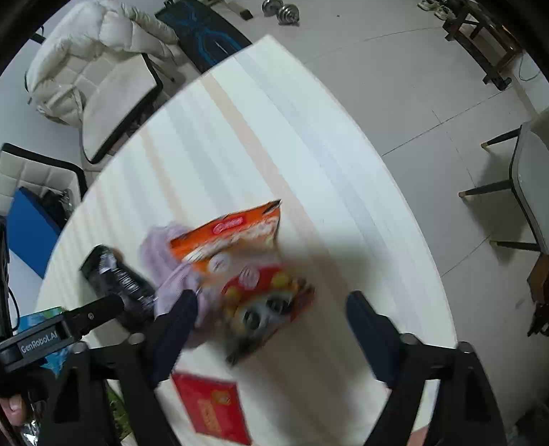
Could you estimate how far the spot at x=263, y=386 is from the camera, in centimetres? 15.6 centimetres
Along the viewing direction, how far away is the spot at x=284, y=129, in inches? 6.0 inches
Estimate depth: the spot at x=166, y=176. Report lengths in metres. 0.172 metres
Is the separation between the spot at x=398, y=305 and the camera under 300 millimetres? yes
